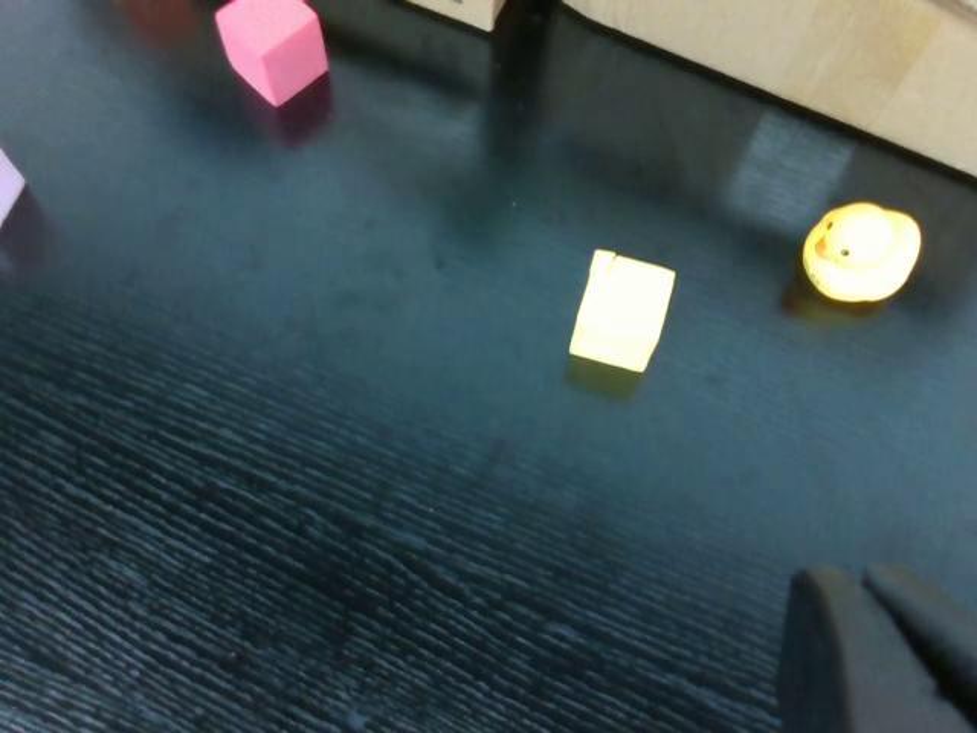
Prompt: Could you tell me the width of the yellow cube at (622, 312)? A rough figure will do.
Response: About 3 centimetres

